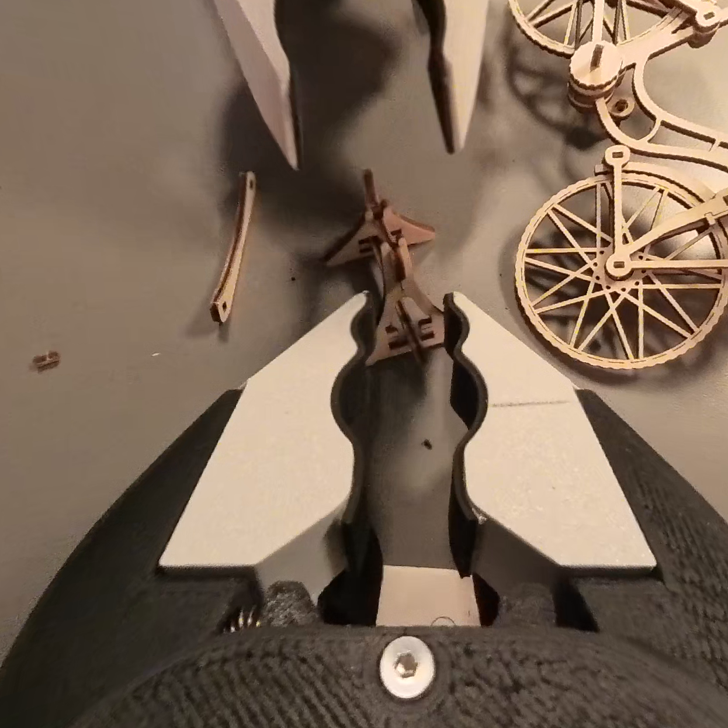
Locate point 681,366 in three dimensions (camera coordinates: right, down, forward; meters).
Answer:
(0.106, 0.001, 0.145)

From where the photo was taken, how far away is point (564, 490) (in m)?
0.07

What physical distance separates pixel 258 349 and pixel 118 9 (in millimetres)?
170

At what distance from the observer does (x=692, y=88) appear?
6.81 inches

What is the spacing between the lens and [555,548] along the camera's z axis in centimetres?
6.4

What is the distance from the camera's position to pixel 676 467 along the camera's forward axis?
0.14 meters

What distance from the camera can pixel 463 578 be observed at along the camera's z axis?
13.5 cm

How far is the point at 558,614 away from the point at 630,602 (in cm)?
1.1

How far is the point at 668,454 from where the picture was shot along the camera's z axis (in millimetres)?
138

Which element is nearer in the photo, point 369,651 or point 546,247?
point 369,651

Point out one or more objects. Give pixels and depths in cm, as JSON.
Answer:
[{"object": "pale wooden bicycle model", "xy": [701, 204], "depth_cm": 13.4}, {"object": "thin curved wooden strip", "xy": [234, 253], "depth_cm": 16.6}, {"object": "grey table", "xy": [63, 204], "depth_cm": 18.1}]

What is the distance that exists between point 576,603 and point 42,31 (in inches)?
10.85

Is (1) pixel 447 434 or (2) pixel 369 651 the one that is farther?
(1) pixel 447 434

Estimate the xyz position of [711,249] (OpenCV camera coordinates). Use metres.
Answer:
(0.126, -0.041, 0.154)

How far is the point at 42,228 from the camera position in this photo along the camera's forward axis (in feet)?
0.59

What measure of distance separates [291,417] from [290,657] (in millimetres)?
44

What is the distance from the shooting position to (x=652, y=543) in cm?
6.3
